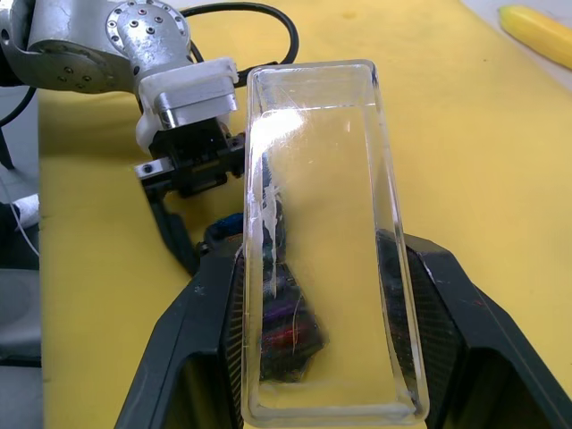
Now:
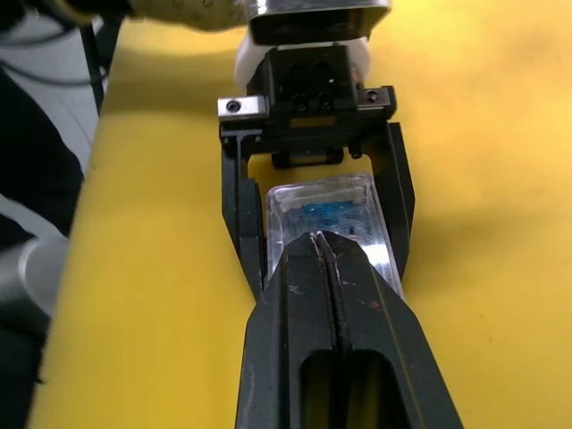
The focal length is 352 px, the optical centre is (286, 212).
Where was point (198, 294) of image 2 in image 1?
[149, 305]
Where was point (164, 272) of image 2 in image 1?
[122, 293]
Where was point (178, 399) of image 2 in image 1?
hidden
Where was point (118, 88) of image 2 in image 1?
[49, 142]
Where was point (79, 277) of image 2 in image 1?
[55, 306]
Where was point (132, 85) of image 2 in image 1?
[62, 139]
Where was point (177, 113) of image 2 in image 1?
[108, 164]
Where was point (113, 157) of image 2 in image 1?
[60, 207]
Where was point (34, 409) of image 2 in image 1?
[44, 400]
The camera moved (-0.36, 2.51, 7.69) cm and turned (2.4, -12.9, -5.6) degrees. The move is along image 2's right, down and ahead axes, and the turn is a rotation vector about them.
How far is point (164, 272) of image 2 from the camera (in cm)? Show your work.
Same point in image 1: (122, 293)
Lens distortion: small
Without the rotation = (122, 293) rotated by (-2.4, 12.9, 5.6) degrees = (202, 290)
Disparity in x = 202 - 164 = 38 px
Pixels from centre = 202 - 286 = -84 px
Depth = (focal length · move right - pixels from centre · move ahead) / disparity = (352 · (-0.36) - (-84) · 7.69) / 38 = (-126.72 - (-645.96)) / 38 = 519.24 / 38 = 13.7 cm
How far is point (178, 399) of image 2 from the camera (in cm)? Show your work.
Same point in image 1: hidden, so can't triangulate
Depth by eye ≈ 11.9 cm
